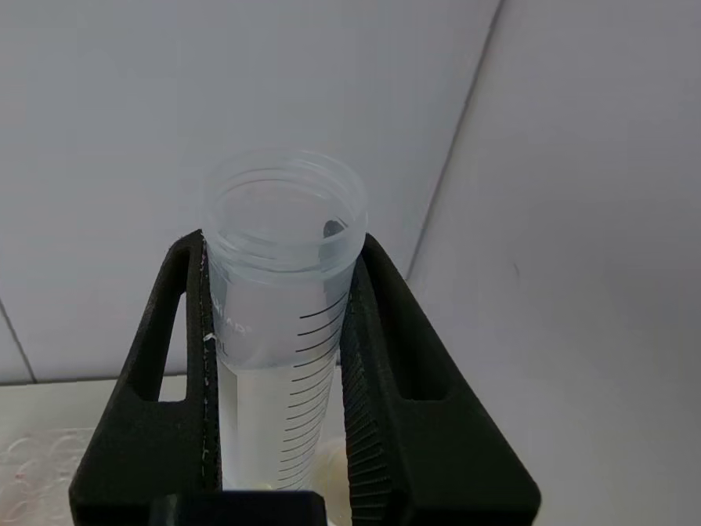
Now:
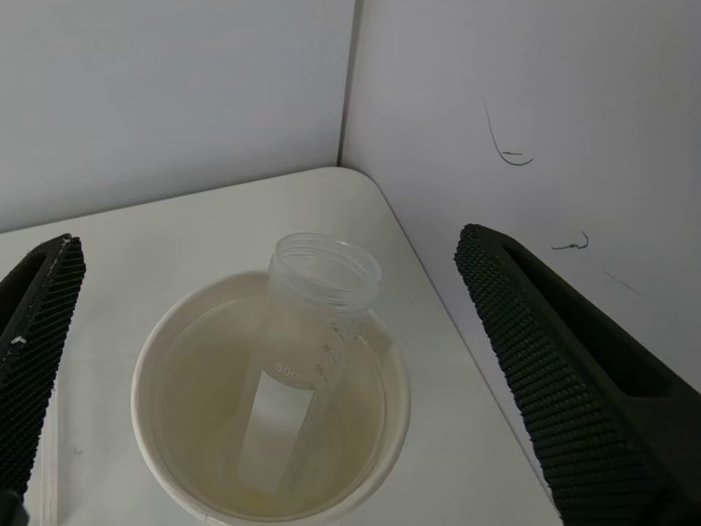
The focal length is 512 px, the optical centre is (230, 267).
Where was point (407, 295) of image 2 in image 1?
hidden
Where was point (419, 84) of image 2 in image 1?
hidden
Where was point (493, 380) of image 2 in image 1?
hidden
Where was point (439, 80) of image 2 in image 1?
hidden
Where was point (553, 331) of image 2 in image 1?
on the gripper
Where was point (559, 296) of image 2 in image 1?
on the gripper
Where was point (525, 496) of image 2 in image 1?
out of view
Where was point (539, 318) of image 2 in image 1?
on the gripper
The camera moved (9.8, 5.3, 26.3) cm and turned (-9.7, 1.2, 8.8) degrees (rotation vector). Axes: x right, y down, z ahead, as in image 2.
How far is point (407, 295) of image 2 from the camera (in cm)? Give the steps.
Match in image 1: hidden, so can't triangulate
Depth ≈ 26.2 cm
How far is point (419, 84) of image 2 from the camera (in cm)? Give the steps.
Match in image 1: hidden, so can't triangulate
Depth ≈ 22.8 cm
